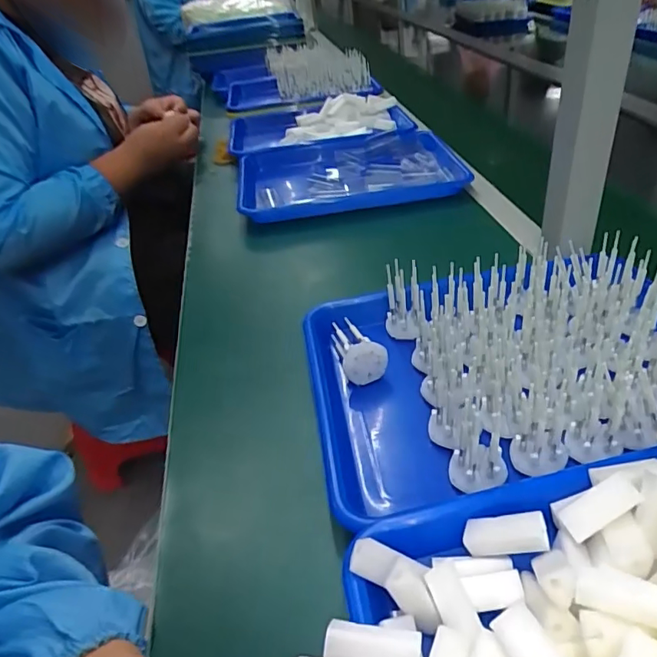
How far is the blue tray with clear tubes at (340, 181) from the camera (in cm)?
79.3
